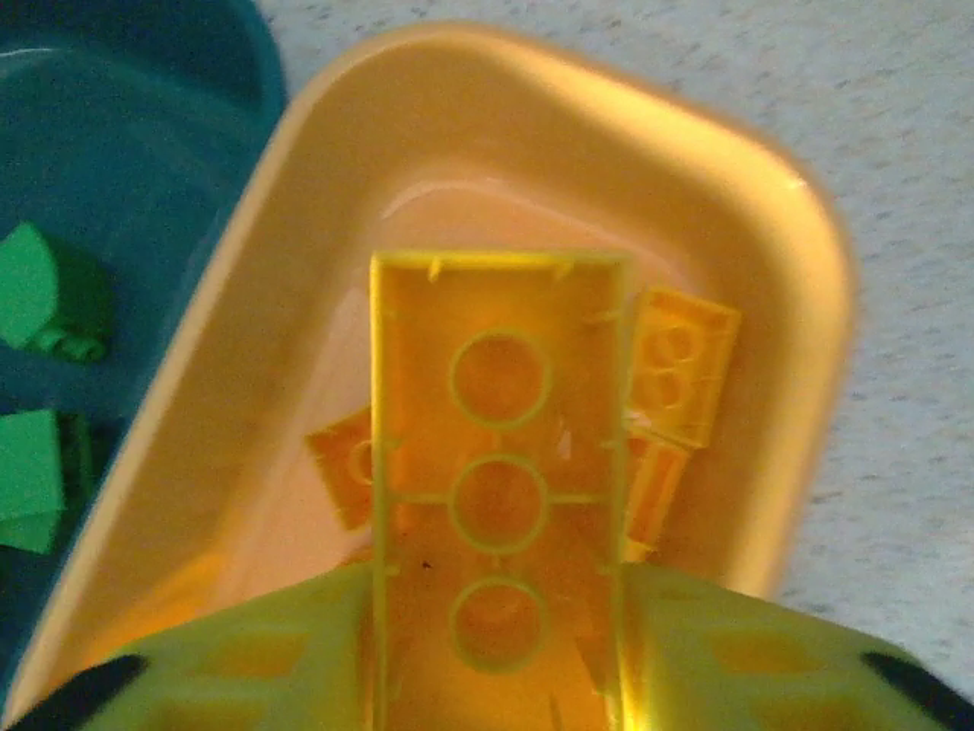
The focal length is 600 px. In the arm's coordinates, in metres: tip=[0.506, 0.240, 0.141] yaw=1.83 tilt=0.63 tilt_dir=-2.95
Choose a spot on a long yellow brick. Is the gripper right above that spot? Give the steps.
Long yellow brick: pixel (498, 443)
Going straight down, the gripper lands at: (498, 593)
Error right in the picture: about 0.000 m
Error up in the picture: about 0.023 m
Picture right, in the arm's axes = (cos(yaw), sin(yaw)) = (cos(1.83), sin(1.83)) = (-0.256, 0.967)
Picture up, in the arm's axes = (-sin(yaw), cos(yaw)) = (-0.967, -0.256)
Move = error right * picture right + error up * picture up = 0.000 * (-0.256, 0.967) + 0.023 * (-0.967, -0.256) = (-0.022, -0.006) m
Target = tip + move = (0.506, 0.240) + (-0.022, -0.006) = (0.484, 0.234) m
Length of the move = sqrt((-0.022)^2 + (-0.006)^2) = 0.023 m
Lined up (within 0.02 m)? 0.023 >= 0.02, so no
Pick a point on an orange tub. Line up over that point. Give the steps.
Orange tub: pixel (502, 169)
Going straight down, the gripper lands at: (498, 593)
Error right in the picture: about 0.009 m
Error up in the picture: about 0.127 m
Picture right, in the arm's axes = (cos(yaw), sin(yaw)) = (cos(1.83), sin(1.83)) = (-0.256, 0.967)
Picture up, in the arm's axes = (-sin(yaw), cos(yaw)) = (-0.967, -0.256)
Move = error right * picture right + error up * picture up = 0.009 * (-0.256, 0.967) + 0.127 * (-0.967, -0.256) = (-0.125, -0.024) m
Target = tip + move = (0.506, 0.240) + (-0.125, -0.024) = (0.381, 0.216) m
Length of the move = sqrt((-0.125)^2 + (-0.024)^2) = 0.127 m
Already lined up (within 0.02 m)? 0.127 >= 0.02, so no
